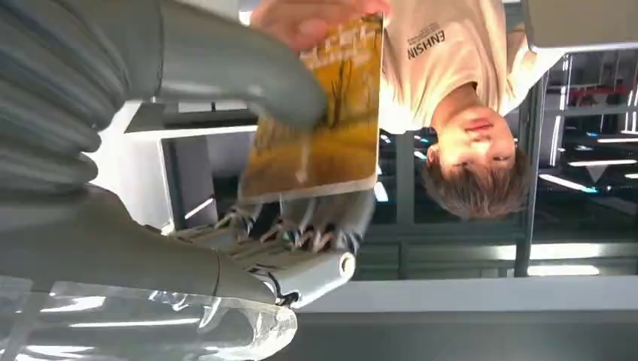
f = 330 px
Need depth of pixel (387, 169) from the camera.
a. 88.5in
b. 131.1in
b.

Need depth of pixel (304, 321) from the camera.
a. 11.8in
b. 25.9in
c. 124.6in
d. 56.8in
c.

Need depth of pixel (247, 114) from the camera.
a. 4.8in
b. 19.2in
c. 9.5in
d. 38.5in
d.

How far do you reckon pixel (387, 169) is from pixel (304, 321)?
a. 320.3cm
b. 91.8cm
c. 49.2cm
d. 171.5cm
d.

